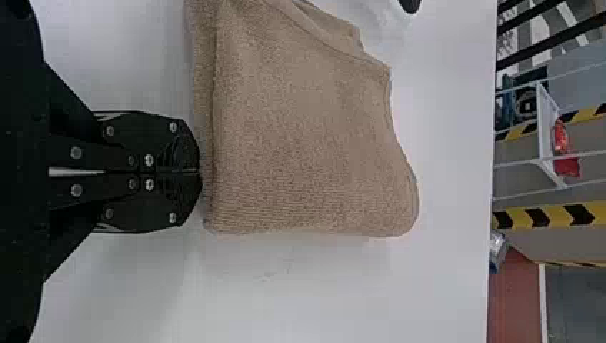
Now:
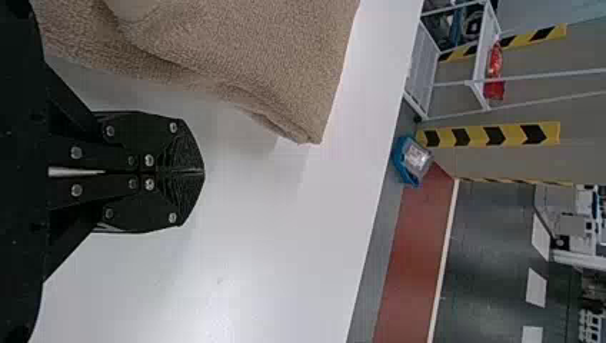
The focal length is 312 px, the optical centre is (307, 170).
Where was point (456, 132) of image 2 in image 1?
[531, 212]
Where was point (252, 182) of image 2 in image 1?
[378, 297]
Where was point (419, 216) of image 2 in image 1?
[503, 309]
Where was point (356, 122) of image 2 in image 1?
[455, 228]
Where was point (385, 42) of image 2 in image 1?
[468, 151]
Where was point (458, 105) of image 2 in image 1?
[527, 184]
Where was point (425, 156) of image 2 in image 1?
[499, 239]
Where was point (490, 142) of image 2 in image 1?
[575, 221]
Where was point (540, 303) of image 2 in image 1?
out of view
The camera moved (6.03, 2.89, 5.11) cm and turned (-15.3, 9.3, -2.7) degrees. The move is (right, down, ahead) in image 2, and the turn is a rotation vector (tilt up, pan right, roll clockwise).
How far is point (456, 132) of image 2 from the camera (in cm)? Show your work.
Match in image 1: (531, 212)
Lens distortion: small
Without the rotation = (531, 212) rotated by (15.3, -9.3, 2.7) degrees = (461, 136)
Parallax in x = 461 − 456 = 5 px, too small to triangulate
Estimated depth ≈ 196.0 cm
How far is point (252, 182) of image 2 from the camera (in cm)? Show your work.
Match in image 1: (378, 297)
Lens distortion: small
Without the rotation = (378, 297) rotated by (15.3, -9.3, 2.7) degrees = (319, 207)
Parallax in x = 319 − 252 = 67 px
Pixels from centre = 319 − 307 = 12 px
Depth = (focal length × move right − pixels from centre × move ahead) ÷ parallax = (312 × 6.03 − 12 × 5.11) ÷ 67 = (1881.36 − 61.32) ÷ 67 = 1820.04 ÷ 67 = 27.2 cm
